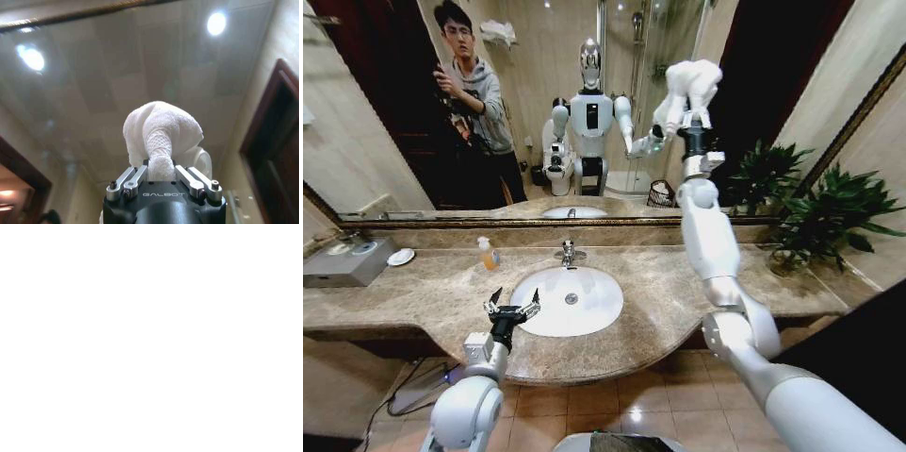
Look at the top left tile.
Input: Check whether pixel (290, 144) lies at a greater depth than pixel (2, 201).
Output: nope
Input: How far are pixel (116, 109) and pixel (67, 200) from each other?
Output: 3 ft
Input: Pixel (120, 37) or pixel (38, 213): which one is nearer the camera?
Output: pixel (120, 37)
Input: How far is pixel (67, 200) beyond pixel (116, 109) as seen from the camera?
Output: 1 ft
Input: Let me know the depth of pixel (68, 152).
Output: 6 ft
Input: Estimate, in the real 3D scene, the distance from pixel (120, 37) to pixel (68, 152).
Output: 4 ft
